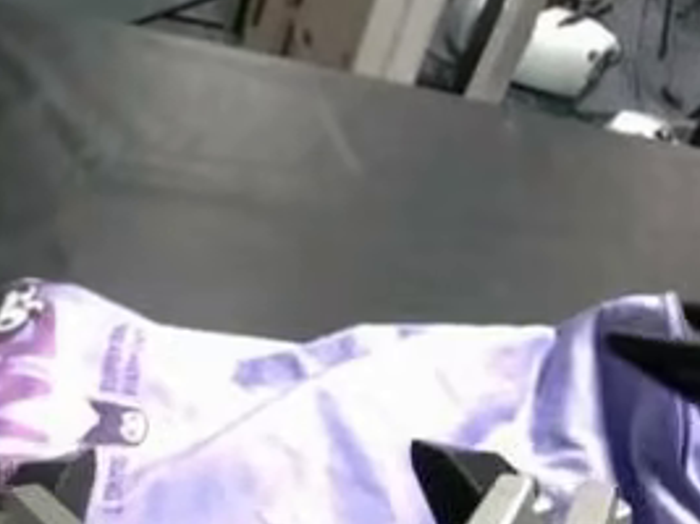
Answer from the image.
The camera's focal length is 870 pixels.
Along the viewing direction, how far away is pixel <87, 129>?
Its depth is about 46cm.

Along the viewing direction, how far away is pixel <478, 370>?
Its depth is about 32cm.

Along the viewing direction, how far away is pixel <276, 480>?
Its depth is about 27cm.

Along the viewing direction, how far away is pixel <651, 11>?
Its depth is about 440cm.

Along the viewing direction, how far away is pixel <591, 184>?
Its depth is about 62cm.

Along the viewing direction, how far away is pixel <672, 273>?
Its depth is about 56cm.

